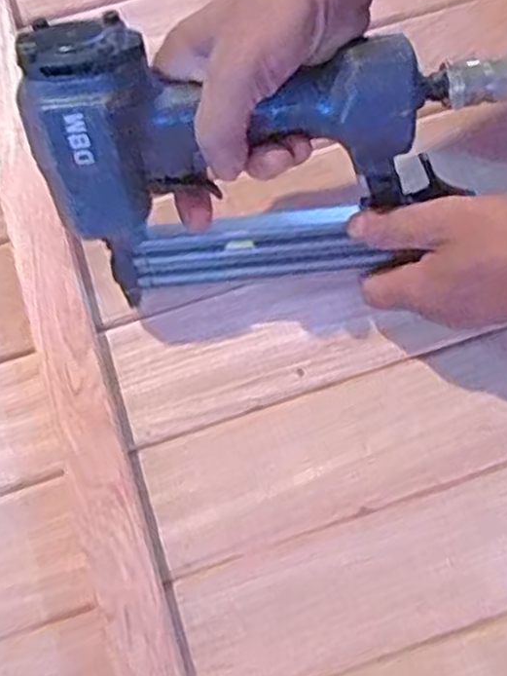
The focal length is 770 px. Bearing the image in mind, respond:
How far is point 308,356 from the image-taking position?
1.622 ft

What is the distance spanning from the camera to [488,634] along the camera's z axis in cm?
46.6

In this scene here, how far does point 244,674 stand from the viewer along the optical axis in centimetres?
46.3

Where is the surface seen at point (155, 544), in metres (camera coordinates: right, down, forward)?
(-0.056, 0.115, 0.456)

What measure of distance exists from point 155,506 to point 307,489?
0.299 ft

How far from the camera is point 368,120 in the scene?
0.380 metres

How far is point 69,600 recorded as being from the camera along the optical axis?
0.469 metres

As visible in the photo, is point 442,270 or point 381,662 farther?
point 381,662

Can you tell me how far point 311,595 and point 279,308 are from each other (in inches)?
6.74

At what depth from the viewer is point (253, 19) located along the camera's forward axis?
34.5 centimetres

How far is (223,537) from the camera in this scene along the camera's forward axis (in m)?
0.475

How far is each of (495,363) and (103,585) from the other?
0.880 feet

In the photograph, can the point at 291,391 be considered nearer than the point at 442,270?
No

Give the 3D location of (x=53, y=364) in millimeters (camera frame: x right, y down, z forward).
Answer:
(-120, 14, 470)

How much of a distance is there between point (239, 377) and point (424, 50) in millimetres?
268

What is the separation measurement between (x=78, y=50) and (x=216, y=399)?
0.755ft

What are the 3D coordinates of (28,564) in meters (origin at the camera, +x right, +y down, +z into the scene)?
(-0.131, 0.129, 0.472)

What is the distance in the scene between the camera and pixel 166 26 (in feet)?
1.785

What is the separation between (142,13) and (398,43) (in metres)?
0.244

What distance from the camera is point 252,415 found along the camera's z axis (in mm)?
489
